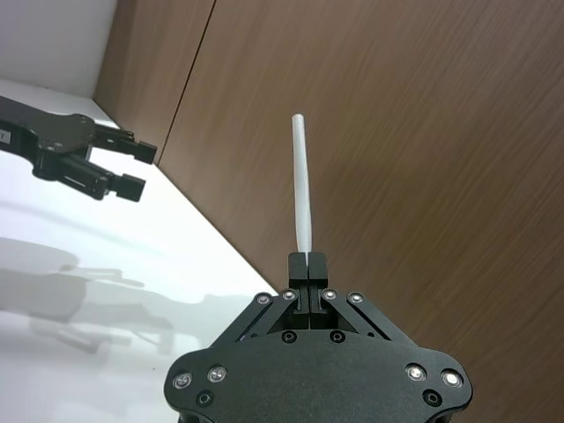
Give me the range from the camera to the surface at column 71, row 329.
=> about 33.6 cm
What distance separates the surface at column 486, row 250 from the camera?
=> about 35.0 cm
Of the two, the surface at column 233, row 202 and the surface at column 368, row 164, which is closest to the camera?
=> the surface at column 368, row 164
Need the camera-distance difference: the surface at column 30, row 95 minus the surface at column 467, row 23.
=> about 47.3 cm
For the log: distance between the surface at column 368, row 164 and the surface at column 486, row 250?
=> about 16.3 cm
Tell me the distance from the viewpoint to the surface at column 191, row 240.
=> about 55.7 cm
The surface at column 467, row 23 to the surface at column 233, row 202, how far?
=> about 40.4 cm
